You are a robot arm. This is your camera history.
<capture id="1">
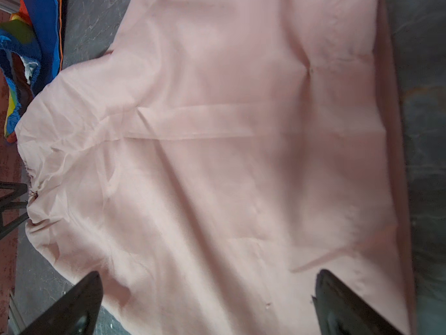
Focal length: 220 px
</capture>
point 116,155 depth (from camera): 23.3 centimetres
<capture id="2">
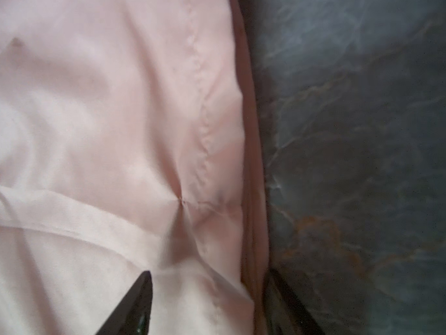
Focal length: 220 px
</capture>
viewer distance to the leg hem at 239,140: 9.6 centimetres
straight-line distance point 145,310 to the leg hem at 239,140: 7.5 centimetres
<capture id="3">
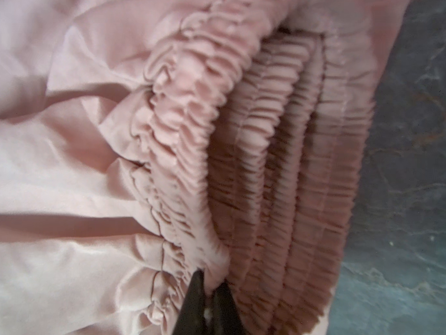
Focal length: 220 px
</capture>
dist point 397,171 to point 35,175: 19.1 centimetres
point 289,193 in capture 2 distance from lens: 9.7 centimetres
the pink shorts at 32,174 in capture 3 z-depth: 11.1 centimetres
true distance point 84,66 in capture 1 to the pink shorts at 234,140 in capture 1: 19.2 centimetres
